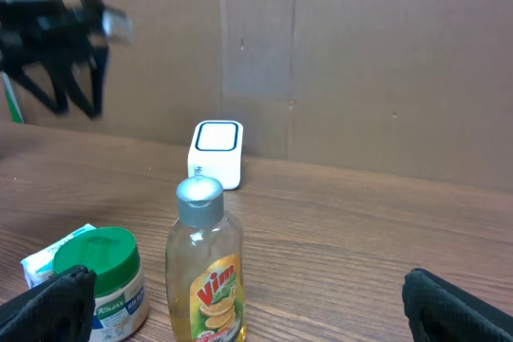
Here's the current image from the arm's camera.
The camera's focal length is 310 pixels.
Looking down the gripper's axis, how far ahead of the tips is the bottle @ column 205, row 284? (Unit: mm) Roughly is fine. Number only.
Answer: 93
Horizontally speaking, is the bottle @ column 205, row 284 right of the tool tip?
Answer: No
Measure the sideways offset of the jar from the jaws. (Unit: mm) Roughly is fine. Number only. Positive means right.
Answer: -134
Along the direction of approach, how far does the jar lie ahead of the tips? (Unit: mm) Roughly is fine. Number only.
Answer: 138
